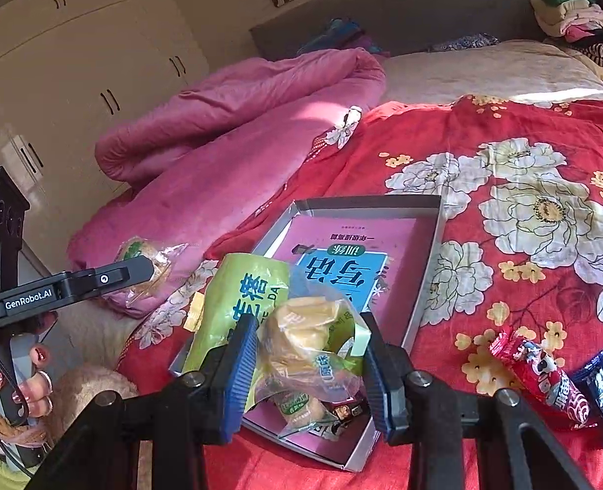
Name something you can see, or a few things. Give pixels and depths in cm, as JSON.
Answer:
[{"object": "pastry bag", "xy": [307, 343], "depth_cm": 10.2}]

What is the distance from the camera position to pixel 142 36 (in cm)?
195.3

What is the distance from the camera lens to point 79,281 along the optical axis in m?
0.15

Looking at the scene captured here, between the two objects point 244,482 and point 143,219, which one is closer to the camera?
point 244,482

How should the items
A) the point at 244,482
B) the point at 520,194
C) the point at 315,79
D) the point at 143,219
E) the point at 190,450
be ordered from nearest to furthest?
1. the point at 190,450
2. the point at 244,482
3. the point at 520,194
4. the point at 143,219
5. the point at 315,79

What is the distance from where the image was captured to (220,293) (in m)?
0.14

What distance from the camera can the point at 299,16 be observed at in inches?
70.88

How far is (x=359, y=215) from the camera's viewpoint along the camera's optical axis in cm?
39.9

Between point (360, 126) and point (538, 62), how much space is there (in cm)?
81.7

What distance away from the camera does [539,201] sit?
0.27m

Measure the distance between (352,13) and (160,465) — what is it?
7.507 ft

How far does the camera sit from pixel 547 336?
0.568 ft

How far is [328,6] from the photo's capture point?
1.65 m

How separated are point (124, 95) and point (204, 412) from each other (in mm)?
2671

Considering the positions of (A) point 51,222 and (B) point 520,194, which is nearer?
(B) point 520,194

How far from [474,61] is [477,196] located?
102.3 centimetres

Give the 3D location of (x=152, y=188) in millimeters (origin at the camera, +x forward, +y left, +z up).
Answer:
(581, 316, 119)

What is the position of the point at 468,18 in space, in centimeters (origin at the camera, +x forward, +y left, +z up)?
(124.2, -100.6, 137.9)
